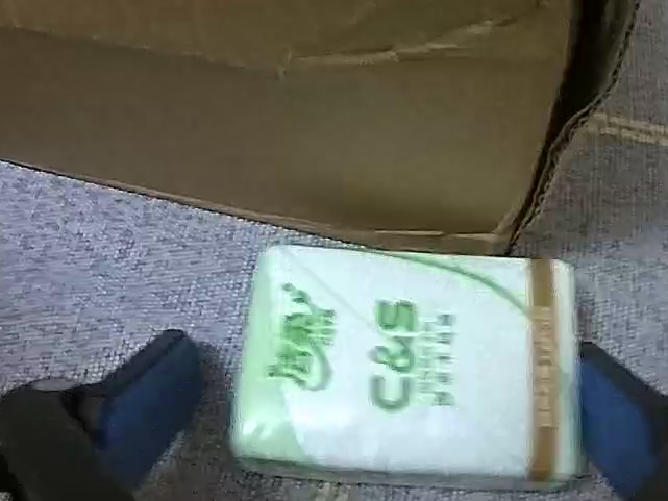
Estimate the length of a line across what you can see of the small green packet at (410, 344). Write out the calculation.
Real span ~ 4.4 cm
Opposite edges: (403, 482), (416, 253)
Span in pixels = sqrt((416 - 403)**2 + (482 - 253)**2) = 229 px
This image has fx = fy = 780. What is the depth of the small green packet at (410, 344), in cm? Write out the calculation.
Depth = focal length * real span / span in pixels = 780 * 4.4 / 229 = 15.0 cm
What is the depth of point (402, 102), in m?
0.125
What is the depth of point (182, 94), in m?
0.135
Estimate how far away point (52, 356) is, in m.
0.158
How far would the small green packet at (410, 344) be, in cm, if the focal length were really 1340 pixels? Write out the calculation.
Depth = focal length * real span / span in pixels = 1340 * 4.4 / 229 = 25.7 cm
